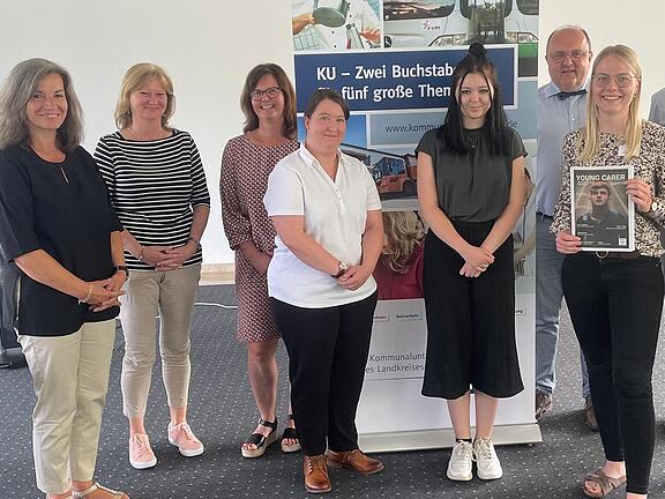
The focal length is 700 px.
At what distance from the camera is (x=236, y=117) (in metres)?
6.13

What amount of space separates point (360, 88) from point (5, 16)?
14.2ft

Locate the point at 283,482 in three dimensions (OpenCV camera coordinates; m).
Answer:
(-0.20, 0.93, 2.84)

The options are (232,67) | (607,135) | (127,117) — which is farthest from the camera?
(232,67)

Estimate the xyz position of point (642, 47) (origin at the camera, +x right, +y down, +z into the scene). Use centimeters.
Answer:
(262, -170, 582)

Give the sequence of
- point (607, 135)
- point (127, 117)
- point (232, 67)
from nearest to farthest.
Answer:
point (607, 135)
point (127, 117)
point (232, 67)

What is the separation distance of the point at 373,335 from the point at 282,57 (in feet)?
11.7

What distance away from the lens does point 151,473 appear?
2.98 meters

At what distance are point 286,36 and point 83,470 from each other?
4.23 m

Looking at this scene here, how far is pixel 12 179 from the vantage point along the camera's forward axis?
222cm

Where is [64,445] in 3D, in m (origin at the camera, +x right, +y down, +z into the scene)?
(-0.92, 0.67, 2.45)

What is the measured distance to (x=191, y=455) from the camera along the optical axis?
3090 millimetres

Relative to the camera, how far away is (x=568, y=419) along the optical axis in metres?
3.27

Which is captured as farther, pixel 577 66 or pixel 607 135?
pixel 577 66

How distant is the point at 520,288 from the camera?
9.80 ft

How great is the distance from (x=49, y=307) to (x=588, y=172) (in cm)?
183

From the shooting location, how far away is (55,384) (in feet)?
7.76

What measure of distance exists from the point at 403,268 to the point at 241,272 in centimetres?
68

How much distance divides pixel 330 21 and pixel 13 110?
47.5 inches

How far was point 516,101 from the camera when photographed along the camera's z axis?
2.84 metres

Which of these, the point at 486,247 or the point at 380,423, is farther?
the point at 380,423

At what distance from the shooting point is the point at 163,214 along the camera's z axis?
2791mm

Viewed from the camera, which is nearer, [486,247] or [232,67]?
[486,247]
